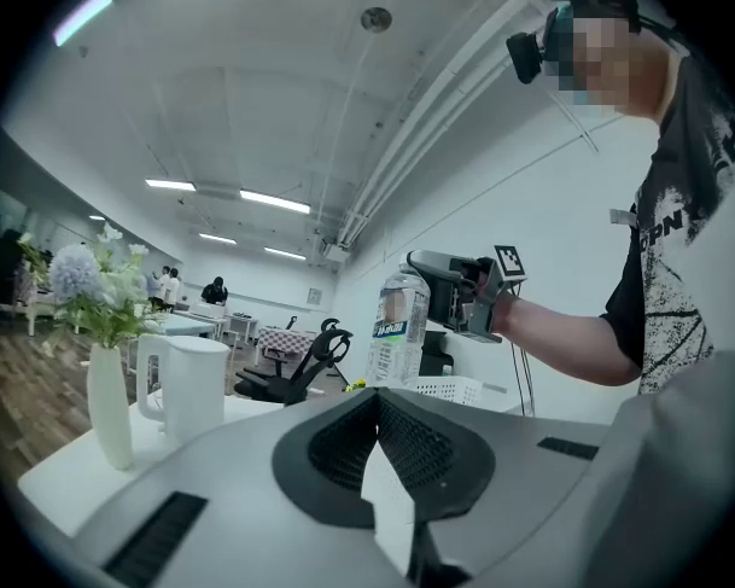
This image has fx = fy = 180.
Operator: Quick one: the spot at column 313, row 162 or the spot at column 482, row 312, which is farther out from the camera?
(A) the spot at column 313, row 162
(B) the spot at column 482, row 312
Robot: A
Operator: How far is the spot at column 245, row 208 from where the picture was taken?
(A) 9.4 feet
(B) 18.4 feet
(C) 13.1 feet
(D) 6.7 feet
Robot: C
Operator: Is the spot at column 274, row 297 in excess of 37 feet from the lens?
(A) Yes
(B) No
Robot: B
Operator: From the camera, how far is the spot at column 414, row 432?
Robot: 0.2 feet
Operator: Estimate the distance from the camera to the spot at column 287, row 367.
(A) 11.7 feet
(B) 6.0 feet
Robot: A
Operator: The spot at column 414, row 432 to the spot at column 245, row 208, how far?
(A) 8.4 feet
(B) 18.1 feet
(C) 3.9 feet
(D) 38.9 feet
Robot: B
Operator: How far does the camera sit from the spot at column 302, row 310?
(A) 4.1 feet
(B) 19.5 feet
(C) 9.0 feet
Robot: B
